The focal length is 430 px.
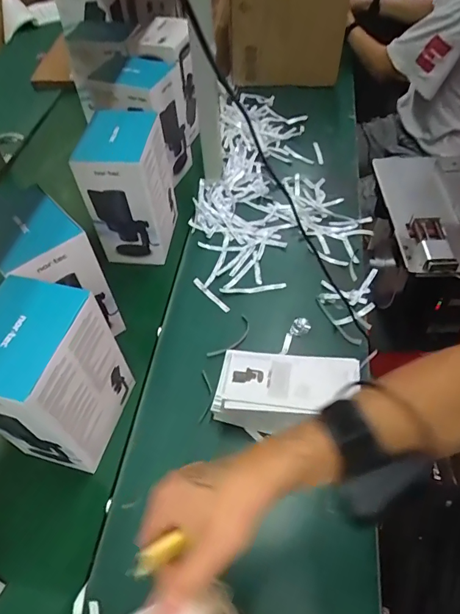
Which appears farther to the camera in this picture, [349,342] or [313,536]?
[349,342]

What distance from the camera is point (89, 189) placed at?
2.288 ft

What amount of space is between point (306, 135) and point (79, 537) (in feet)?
3.180

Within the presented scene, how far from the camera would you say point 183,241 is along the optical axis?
872 mm

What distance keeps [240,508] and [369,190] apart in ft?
3.457

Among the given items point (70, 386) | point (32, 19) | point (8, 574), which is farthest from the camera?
point (32, 19)

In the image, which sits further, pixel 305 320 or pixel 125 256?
pixel 125 256

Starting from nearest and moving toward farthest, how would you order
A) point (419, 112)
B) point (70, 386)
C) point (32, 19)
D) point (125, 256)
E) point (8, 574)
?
point (70, 386) < point (8, 574) < point (125, 256) < point (419, 112) < point (32, 19)

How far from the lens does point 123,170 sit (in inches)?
25.84

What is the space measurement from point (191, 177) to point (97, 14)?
506 millimetres

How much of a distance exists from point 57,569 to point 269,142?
3.153ft

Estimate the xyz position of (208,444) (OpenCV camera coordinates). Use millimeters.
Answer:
(-33, 217, 678)

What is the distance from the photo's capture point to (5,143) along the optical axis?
1.074 meters

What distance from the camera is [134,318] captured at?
930 millimetres

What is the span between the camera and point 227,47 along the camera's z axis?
1.154 meters

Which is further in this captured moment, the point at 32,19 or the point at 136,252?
the point at 32,19

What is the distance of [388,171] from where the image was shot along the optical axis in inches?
35.09

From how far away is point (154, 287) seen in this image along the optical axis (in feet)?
2.980

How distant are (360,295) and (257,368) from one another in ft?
0.889

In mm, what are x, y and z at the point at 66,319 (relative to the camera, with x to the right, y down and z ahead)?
(-184, 14, 484)

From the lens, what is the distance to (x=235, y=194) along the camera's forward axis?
0.932 metres

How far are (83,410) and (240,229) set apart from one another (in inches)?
19.08

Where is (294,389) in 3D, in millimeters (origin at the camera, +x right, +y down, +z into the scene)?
(89, 112, 585)
